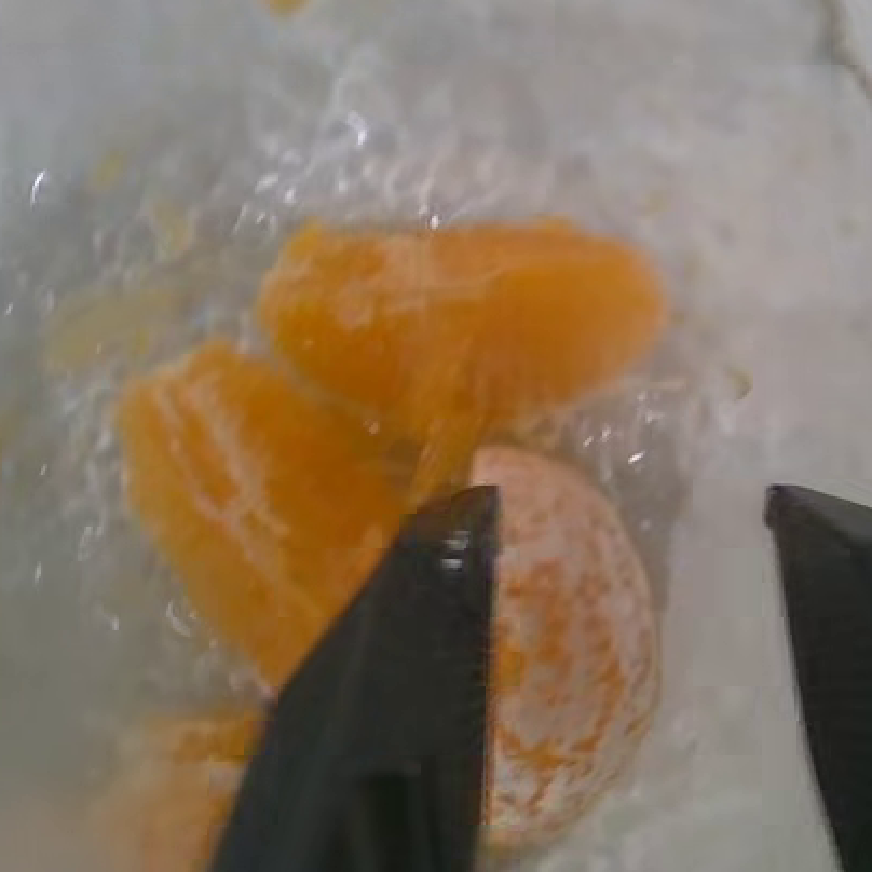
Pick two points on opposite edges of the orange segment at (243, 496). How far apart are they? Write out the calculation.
True size ≈ 3.3 cm
Edge pixels: (173, 567), (328, 411)
Apparent size = √((328 − 173)² + (567 − 411)²) = 220 px
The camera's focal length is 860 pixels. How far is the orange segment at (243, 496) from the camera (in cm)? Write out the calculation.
Distance = focal length × true size ÷ apparent size = 860 × 3.3 ÷ 220 = 12.9 cm
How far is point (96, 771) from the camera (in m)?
0.131
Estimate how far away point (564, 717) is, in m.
0.122
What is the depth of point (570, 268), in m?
0.133
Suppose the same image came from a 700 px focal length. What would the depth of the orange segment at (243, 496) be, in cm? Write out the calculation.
Distance = focal length × true size ÷ apparent size = 700 × 3.3 ÷ 220 = 10.5 cm
